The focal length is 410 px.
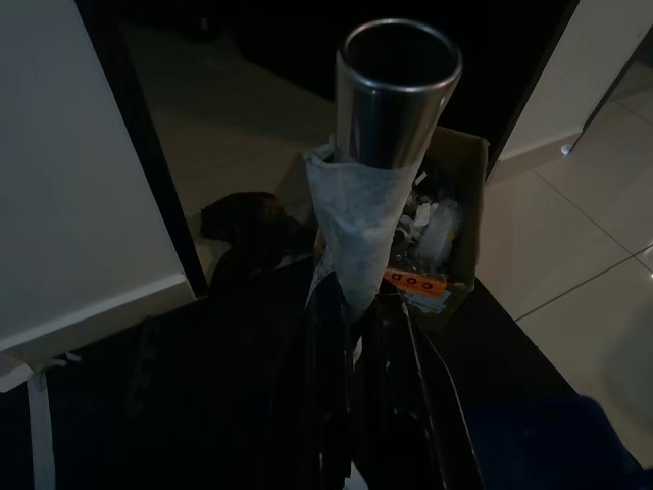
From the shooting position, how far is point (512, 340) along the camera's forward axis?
2.448 ft

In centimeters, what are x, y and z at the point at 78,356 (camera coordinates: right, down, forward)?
(-41.6, 18.4, 67.6)

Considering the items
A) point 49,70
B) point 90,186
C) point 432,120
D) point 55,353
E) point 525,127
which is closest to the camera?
point 432,120

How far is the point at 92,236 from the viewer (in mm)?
549

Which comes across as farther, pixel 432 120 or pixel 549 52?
pixel 549 52

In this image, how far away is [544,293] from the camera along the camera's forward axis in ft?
2.657

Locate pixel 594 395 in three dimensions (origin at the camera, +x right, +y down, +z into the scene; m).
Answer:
(0.465, 0.258, 0.699)

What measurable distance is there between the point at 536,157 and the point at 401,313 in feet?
3.473

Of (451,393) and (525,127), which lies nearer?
(451,393)

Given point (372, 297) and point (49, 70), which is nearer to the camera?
point (372, 297)

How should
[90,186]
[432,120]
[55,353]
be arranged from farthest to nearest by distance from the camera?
[55,353], [90,186], [432,120]

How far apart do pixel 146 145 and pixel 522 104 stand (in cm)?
70.6

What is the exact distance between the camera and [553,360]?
2.387 ft

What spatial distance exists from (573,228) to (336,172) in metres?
1.018

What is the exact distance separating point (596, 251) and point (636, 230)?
0.137 metres

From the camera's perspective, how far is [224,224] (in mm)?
785

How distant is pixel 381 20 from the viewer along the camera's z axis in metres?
0.067

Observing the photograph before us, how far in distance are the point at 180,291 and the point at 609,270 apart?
0.871 m

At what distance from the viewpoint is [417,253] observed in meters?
0.746

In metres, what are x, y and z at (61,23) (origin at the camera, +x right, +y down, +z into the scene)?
(-0.239, -0.201, 0.363)

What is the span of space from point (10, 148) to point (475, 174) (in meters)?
0.741

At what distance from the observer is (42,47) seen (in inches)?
14.57

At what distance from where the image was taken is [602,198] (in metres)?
0.969
